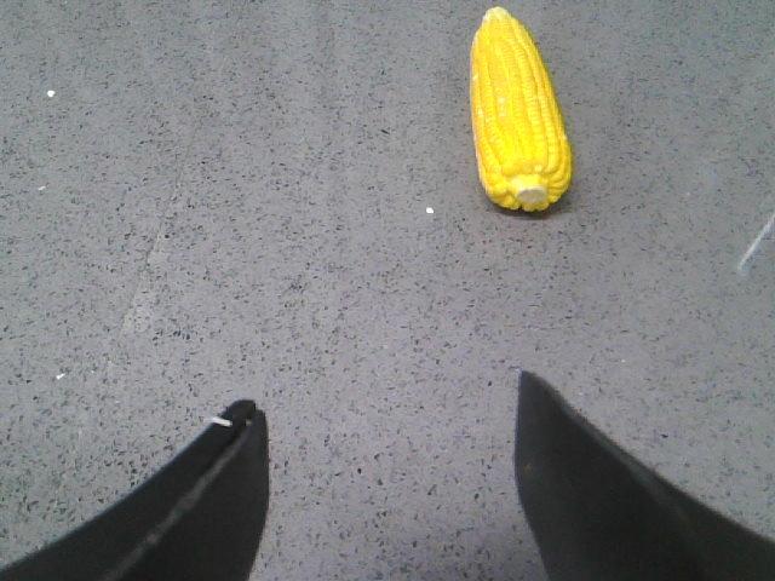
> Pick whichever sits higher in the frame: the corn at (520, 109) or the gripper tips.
The corn at (520, 109) is higher in the frame.
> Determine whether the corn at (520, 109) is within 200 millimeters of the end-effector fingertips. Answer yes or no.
No
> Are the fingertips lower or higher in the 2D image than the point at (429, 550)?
The fingertips are higher in the 2D image.
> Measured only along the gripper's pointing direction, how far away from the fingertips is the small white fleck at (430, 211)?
Around 9.8 inches to go.
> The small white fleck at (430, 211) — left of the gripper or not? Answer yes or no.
No
